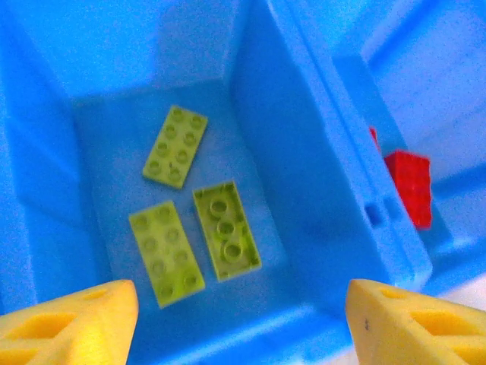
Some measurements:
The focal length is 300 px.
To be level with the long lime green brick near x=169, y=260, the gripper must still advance 0.09 meters.
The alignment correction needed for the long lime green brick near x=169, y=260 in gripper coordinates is 0.05 meters to the left and 0.06 meters down.
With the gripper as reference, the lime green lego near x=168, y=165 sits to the left.
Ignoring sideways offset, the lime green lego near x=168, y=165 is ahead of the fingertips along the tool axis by 0.14 meters.
